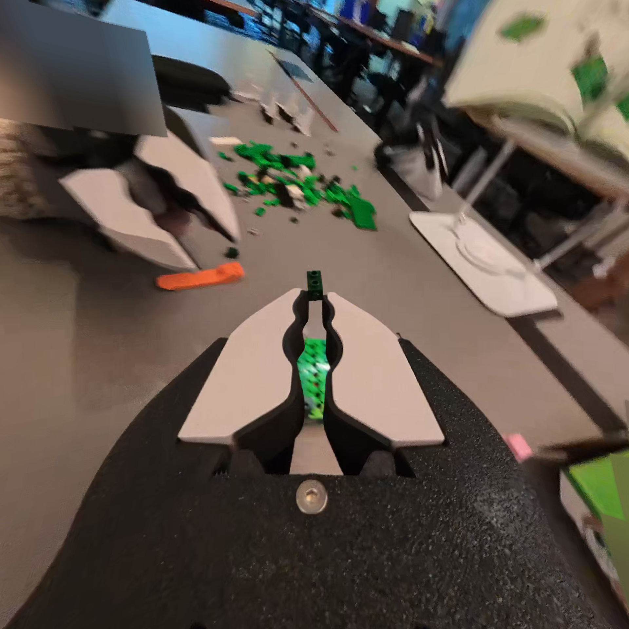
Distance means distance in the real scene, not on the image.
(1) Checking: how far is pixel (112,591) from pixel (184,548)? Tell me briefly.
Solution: Just about 0.4 inches.
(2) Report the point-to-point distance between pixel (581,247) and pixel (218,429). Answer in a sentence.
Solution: I'd say 157.2 inches.
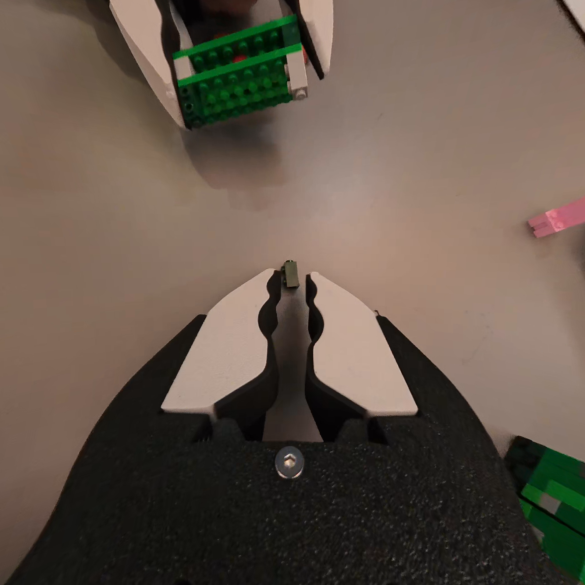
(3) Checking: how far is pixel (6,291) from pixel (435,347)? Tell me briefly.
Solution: Just about 10.3 inches.
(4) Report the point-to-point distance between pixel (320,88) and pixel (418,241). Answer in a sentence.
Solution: I'd say 5.5 inches.
